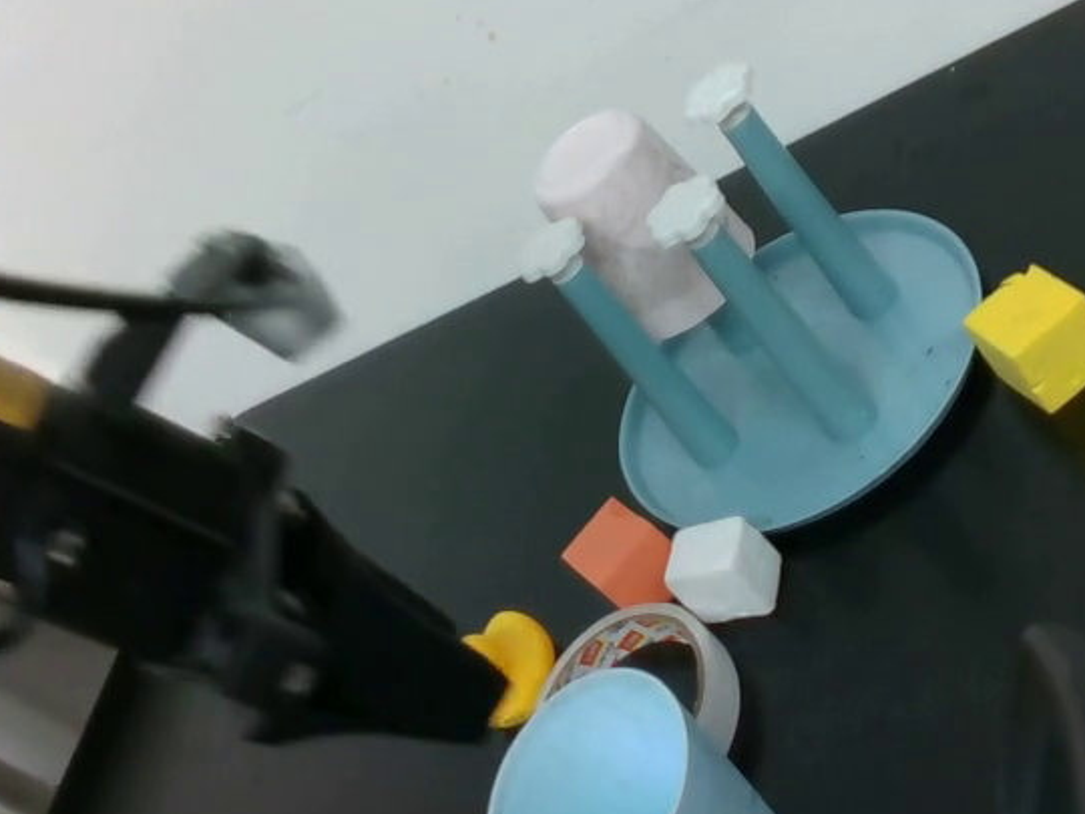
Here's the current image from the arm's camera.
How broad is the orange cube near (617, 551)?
~4.1 centimetres

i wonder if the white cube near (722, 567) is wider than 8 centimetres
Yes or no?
no

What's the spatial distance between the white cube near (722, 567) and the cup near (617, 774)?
~7.9 centimetres

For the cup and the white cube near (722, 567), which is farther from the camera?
the white cube

